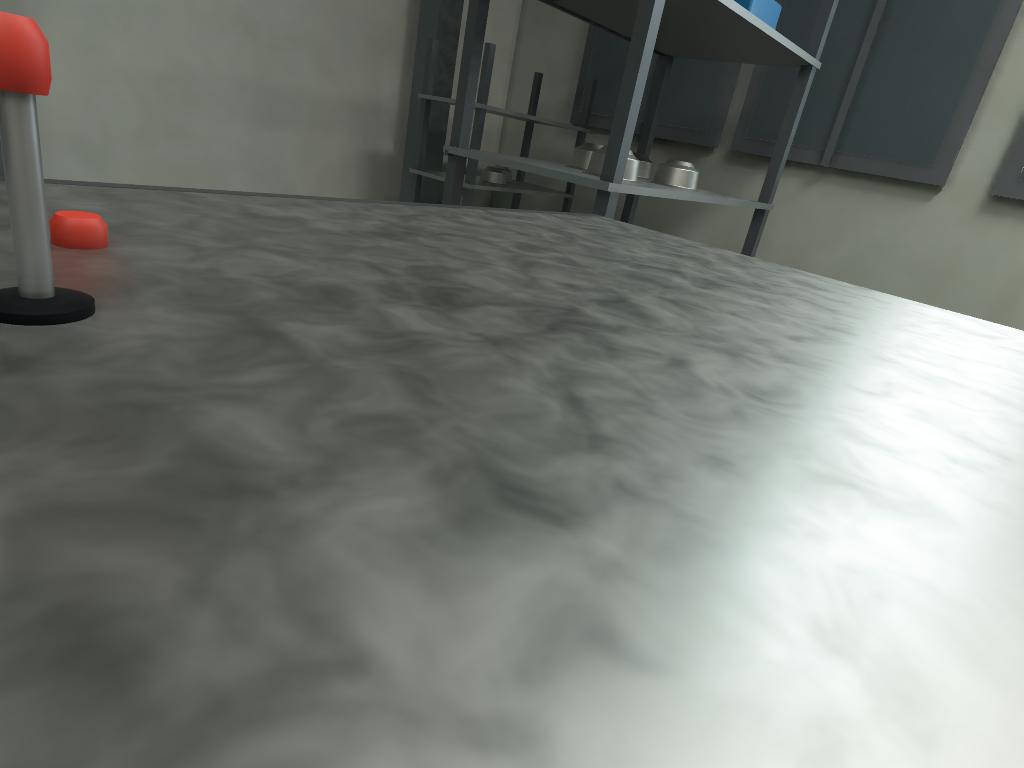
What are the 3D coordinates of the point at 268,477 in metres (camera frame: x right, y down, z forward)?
(-0.093, 0.036, 0.235)

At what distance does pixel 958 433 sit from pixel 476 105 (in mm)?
3133

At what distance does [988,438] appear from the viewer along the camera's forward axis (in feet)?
1.432

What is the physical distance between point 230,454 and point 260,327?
15.4cm

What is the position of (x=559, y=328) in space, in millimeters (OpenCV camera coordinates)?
(38, -45, 497)

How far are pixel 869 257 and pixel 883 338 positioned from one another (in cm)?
302.4

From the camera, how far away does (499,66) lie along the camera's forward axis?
453.8 centimetres

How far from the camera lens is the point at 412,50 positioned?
397.3 cm

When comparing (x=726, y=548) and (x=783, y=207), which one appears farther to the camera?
(x=783, y=207)

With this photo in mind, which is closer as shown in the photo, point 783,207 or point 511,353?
point 511,353

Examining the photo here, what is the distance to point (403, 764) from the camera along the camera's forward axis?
14.1 centimetres

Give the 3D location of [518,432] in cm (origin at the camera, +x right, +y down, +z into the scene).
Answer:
(0.3, 2.4, 30.9)

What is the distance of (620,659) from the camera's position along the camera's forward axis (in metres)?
0.182

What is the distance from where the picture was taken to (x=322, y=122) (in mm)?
3718

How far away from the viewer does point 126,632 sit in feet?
0.525

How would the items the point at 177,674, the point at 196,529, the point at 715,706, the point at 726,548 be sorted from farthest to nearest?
1. the point at 726,548
2. the point at 196,529
3. the point at 715,706
4. the point at 177,674

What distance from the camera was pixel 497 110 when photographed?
10.635 ft

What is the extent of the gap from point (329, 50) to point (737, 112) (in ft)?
7.887

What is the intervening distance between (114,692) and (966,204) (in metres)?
3.741

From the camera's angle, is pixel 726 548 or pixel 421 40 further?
pixel 421 40

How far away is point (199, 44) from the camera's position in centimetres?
309.8

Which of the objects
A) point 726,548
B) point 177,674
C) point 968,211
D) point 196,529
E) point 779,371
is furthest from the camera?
point 968,211

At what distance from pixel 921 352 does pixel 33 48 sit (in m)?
0.778
